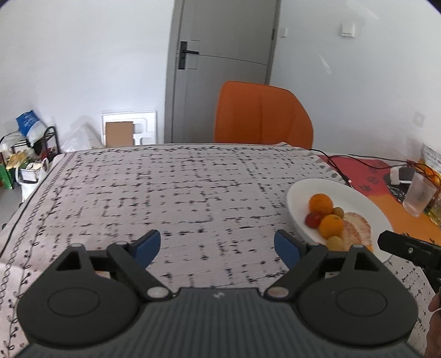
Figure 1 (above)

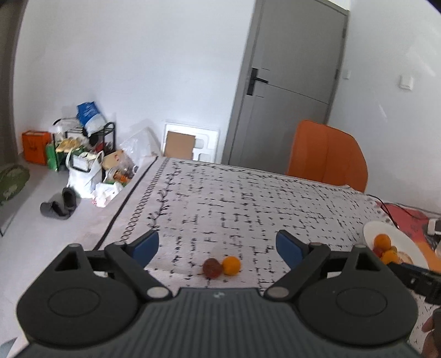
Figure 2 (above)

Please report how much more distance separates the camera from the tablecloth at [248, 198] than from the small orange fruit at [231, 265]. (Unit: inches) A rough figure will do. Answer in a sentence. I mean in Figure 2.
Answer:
The depth gap between the small orange fruit at [231, 265] and the farther tablecloth at [248, 198] is 7 inches.
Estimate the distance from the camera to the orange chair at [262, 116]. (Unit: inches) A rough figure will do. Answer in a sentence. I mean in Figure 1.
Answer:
The camera is separated from the orange chair at [262, 116] by 32 inches.
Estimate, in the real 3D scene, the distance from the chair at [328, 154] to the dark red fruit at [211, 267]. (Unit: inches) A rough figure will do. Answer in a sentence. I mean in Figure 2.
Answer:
A string stretched from the chair at [328, 154] to the dark red fruit at [211, 267] would measure 33 inches.
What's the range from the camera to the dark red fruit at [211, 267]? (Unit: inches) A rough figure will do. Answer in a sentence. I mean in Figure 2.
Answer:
Relative to the camera, the dark red fruit at [211, 267] sits at a depth of 9 inches.
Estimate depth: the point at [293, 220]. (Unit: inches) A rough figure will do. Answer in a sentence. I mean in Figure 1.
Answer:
The distance from the camera to the point at [293, 220] is 10 inches.
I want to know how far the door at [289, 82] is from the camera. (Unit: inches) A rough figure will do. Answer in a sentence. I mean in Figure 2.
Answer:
From where the picture was taken, the door at [289, 82] is about 60 inches away.
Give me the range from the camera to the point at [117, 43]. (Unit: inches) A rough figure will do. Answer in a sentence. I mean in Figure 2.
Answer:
From the look of it, the point at [117, 43] is 51 inches from the camera.
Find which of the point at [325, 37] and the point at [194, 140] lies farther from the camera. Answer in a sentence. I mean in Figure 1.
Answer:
Out of the point at [325, 37] and the point at [194, 140], the one further from the camera is the point at [194, 140].
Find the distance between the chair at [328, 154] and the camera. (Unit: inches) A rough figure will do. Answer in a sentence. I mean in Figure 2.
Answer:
Measured from the camera, the chair at [328, 154] is 33 inches away.
